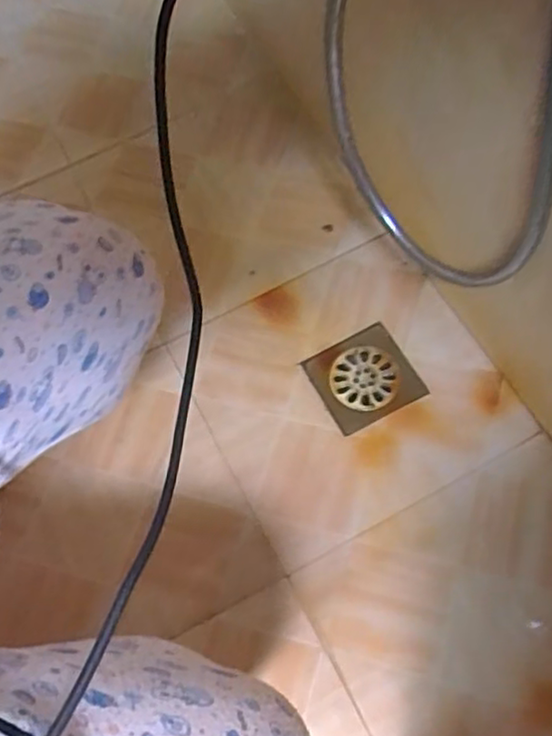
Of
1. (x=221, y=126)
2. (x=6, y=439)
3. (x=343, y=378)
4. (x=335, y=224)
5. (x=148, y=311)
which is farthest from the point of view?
(x=221, y=126)

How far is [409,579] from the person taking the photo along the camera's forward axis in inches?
23.39

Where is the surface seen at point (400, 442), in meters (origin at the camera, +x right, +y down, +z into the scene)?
(0.130, 0.077, 0.667)

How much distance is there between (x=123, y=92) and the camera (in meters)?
0.927

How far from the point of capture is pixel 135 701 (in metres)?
0.287

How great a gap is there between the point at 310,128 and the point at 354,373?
1.148 ft

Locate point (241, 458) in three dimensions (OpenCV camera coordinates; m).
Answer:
(-0.034, 0.094, 0.672)

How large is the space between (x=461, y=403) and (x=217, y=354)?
0.906 feet

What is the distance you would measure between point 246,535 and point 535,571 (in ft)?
0.910

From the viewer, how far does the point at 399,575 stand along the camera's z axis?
0.597 meters

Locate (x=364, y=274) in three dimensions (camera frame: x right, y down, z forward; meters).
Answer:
(0.103, -0.106, 0.761)

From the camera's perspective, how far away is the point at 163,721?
10.84 inches

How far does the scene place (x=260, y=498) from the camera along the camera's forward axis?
65.2 cm

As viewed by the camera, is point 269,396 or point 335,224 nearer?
point 269,396

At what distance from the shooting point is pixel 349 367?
0.710 metres

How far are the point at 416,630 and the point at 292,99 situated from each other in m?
0.690

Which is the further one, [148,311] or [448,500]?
[448,500]

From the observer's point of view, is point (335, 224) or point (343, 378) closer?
point (343, 378)

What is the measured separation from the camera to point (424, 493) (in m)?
0.636

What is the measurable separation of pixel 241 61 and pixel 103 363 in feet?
2.172

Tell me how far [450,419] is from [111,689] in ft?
1.512

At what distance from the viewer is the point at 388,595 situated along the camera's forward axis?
1.936 feet

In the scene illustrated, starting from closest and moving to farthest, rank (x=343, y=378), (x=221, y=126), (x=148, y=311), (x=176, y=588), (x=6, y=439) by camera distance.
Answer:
(x=6, y=439)
(x=148, y=311)
(x=176, y=588)
(x=343, y=378)
(x=221, y=126)
